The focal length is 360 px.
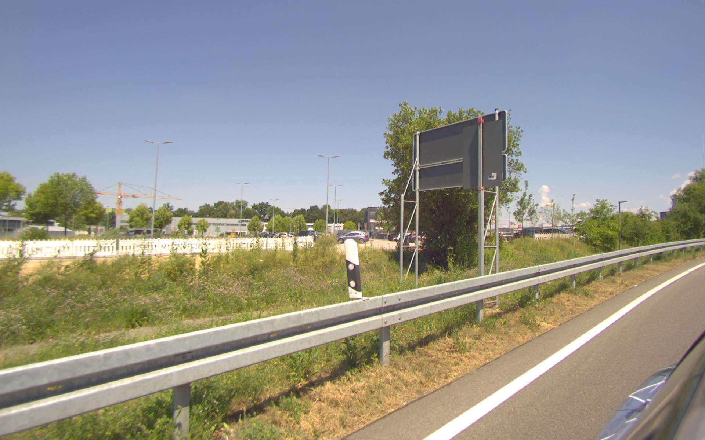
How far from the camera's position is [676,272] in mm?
10907

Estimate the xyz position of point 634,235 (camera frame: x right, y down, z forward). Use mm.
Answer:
(29624, 1978, 37708)

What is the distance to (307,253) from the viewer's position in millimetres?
14754

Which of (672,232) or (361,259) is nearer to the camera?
(361,259)

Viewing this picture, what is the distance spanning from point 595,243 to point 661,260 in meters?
22.2

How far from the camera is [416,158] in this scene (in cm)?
835

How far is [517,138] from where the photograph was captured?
16.5 meters

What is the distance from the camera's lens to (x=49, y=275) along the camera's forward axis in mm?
9287

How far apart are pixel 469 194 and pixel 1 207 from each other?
61.7 m

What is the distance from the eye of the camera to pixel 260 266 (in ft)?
43.2

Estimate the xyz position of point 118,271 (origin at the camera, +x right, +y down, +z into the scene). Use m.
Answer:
(-6.69, 1.56, 10.66)

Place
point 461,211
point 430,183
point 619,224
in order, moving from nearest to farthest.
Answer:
point 430,183, point 461,211, point 619,224

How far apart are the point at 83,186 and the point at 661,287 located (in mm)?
75316

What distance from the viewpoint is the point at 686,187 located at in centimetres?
5286

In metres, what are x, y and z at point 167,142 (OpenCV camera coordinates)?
(-18.09, -7.11, 36.50)

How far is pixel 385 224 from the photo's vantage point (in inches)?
728

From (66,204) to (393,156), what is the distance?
212 feet

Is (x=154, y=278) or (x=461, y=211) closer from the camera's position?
(x=154, y=278)

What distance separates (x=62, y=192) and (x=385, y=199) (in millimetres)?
62414

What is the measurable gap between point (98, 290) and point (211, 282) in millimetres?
2926

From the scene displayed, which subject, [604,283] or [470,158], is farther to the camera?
[604,283]

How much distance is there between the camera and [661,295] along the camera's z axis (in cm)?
751

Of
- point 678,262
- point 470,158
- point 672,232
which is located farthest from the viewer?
point 672,232
